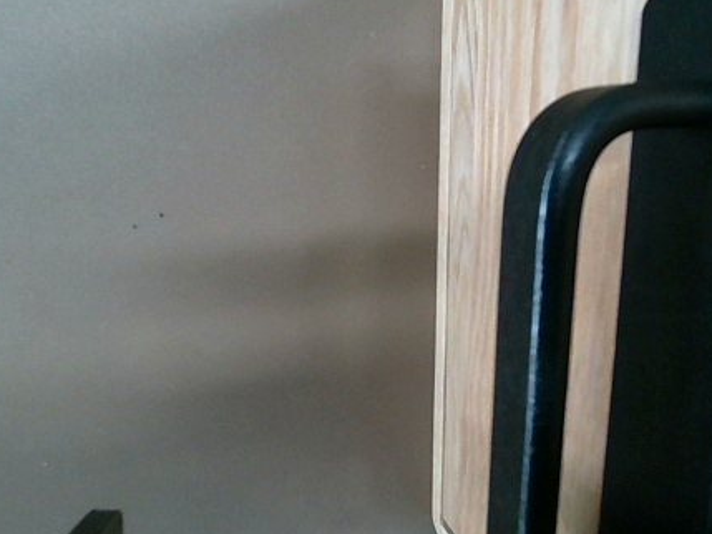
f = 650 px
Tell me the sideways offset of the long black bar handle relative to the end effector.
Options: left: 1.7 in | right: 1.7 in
right: 1.7 in
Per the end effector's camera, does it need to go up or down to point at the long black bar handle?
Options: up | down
up
